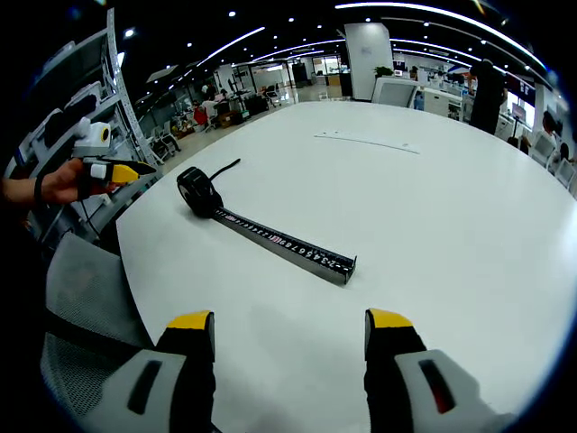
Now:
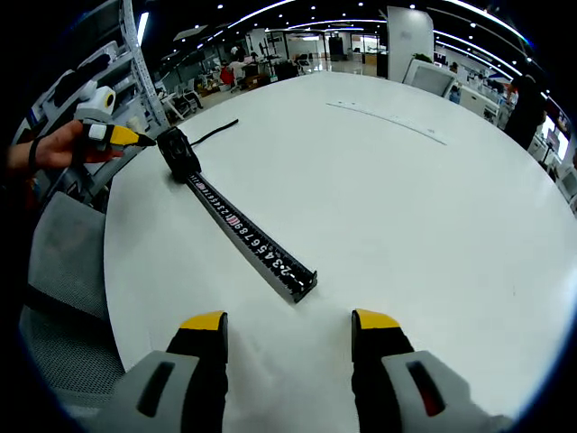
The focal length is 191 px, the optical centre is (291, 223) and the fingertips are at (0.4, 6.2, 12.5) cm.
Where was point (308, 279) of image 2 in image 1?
[350, 264]
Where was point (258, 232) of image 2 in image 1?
[301, 243]
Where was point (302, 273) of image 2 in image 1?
[345, 262]
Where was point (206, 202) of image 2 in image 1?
[242, 230]
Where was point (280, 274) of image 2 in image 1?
[330, 266]
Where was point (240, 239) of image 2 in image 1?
[289, 251]
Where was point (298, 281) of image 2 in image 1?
[343, 268]
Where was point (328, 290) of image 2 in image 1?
[367, 274]
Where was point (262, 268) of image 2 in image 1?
[313, 266]
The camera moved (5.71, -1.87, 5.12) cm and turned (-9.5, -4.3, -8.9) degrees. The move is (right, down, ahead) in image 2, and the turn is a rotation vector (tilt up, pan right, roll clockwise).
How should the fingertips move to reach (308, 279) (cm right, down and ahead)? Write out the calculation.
In image 1: (350, 264)
Lens distortion: small
Corrected for the turn = (350, 264) rotated by (9.5, 4.3, 8.9) degrees = (360, 242)
Parallax in x = 360 - 308 = 52 px
Pixels from centre = 360 - 291 = 69 px
Depth = (focal length * move right - pixels from centre * move ahead) / parallax = (191 * 5.71 - 69 * 5.12) / 52 = (1090.61 - 353.28) / 52 = 737.33 / 52 = 14.2 cm
Right of the camera = (x - centre x) * depth / focal length = (308 - 291) * 14.2 / 191 = 1.3 cm
Down from the camera = (y - centre y) * depth / focal length = (279 - 223) * 14.2 / 191 = 4.2 cm
From the fingertips = (right, down, depth) - fingertips = (1.3, 4.2, 14.2) - (0.4, 6.2, 12.5) = (0.9, -2.0, 1.7) cm
Between the fingers? no
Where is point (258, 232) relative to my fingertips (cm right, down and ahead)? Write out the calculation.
In image 1: (301, 243)
Lens distortion: small
Corrected for the turn = (301, 243) rotated by (9.5, 4.3, 8.9) degrees = (315, 214)
Parallax in x = 315 - 258 = 57 px
Pixels from centre = 315 - 291 = 24 px
Depth = (focal length * move right - pixels from centre * move ahead) / parallax = (191 * 5.71 - 24 * 5.12) / 57 = (1090.61 - 122.88) / 57 = 967.73 / 57 = 17.0 cm
Right of the camera = (x - centre x) * depth / focal length = (258 - 291) * 17.0 / 191 = -2.9 cm
Down from the camera = (y - centre y) * depth / focal length = (232 - 223) * 17.0 / 191 = 0.8 cm
From the fingertips = (right, down, depth) - fingertips = (-2.9, 0.8, 17.0) - (0.4, 6.2, 12.5) = (-3.3, -5.4, 4.5) cm
Between the fingers? no
